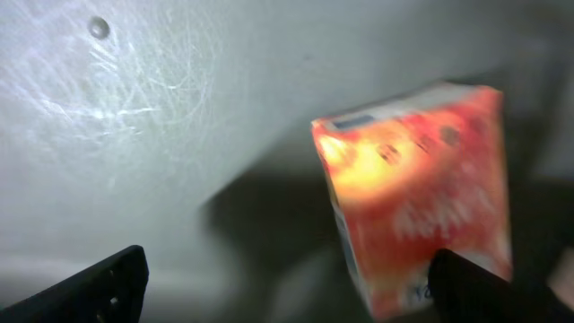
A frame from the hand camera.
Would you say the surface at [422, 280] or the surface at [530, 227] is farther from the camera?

The surface at [530, 227].

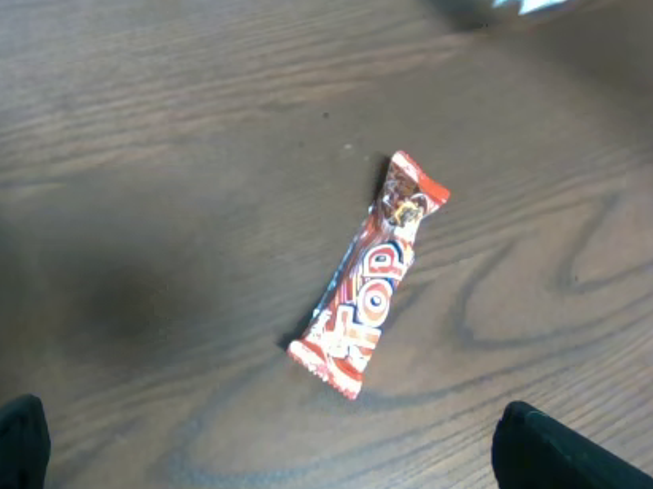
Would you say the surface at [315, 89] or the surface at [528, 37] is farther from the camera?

The surface at [528, 37].

